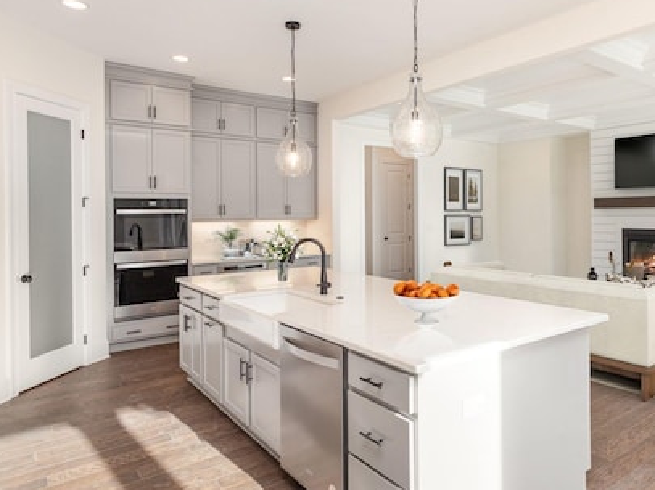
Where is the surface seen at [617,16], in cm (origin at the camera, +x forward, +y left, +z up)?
(300, -197, 155)

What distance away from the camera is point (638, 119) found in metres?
6.54

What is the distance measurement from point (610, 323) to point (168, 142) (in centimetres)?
457

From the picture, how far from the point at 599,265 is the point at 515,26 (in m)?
5.20

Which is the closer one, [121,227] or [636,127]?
[121,227]

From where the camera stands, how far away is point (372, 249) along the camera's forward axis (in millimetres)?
7534

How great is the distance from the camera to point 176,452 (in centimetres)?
302

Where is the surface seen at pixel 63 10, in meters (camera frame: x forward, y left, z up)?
(3.68, 1.94, 1.75)

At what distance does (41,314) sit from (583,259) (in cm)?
778

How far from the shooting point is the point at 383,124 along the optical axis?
695cm

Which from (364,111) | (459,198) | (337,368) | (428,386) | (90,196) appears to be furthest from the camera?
(459,198)

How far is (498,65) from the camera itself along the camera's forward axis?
388 centimetres

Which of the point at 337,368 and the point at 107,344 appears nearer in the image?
the point at 337,368

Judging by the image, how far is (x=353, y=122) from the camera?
21.6ft

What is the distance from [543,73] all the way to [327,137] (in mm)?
2790

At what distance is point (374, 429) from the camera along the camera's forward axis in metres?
1.94

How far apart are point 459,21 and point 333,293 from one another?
7.66ft

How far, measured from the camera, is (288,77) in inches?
209

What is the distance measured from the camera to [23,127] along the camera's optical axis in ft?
13.1

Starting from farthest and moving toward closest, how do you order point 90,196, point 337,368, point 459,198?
point 459,198, point 90,196, point 337,368

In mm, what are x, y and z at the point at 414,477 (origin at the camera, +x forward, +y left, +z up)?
(1785, -324, -847)

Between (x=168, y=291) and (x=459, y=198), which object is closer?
(x=168, y=291)

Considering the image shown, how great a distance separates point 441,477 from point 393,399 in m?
0.35
